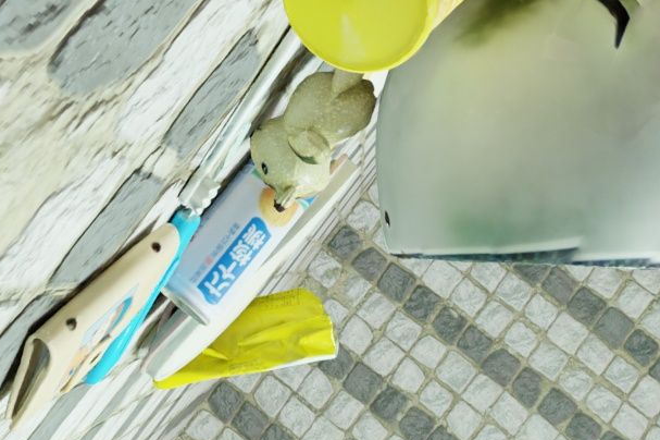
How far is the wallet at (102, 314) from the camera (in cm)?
54.7
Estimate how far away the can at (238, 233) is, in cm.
68.8
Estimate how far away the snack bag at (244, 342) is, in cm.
92.4
